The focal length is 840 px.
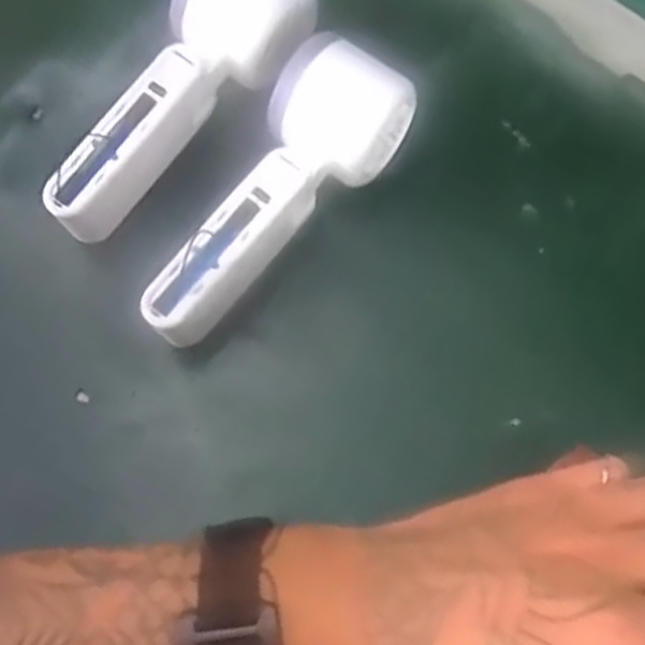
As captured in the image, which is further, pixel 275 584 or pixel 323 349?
pixel 323 349

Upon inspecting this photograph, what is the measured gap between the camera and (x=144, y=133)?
1.315ft

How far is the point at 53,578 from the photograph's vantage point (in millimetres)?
301

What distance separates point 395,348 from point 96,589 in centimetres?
17.8

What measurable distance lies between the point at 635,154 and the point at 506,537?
0.764 feet

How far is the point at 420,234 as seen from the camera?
0.42m

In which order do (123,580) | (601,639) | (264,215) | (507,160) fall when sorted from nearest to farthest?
1. (601,639)
2. (123,580)
3. (264,215)
4. (507,160)

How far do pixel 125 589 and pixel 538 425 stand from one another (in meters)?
0.20

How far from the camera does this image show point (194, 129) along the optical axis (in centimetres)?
43.2

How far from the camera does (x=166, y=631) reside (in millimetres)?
287

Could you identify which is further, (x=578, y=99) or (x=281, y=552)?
(x=578, y=99)

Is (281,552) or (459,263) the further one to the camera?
(459,263)

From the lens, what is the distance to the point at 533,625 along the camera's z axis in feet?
0.88

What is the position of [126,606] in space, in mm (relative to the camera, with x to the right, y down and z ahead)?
(-68, 98, 291)

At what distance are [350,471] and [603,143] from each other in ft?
0.70

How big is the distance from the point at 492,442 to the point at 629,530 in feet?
0.34

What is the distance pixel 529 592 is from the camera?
0.898 feet

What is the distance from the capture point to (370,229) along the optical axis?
0.42 m

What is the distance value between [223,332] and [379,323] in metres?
0.07

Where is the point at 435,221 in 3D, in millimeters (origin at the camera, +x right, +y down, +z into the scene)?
(57, -51, 423)

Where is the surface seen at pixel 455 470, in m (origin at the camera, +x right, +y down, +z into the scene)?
(0.062, 0.069, 0.387)

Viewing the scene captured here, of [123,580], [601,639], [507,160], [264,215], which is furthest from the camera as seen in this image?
[507,160]

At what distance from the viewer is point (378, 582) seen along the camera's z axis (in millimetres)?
290
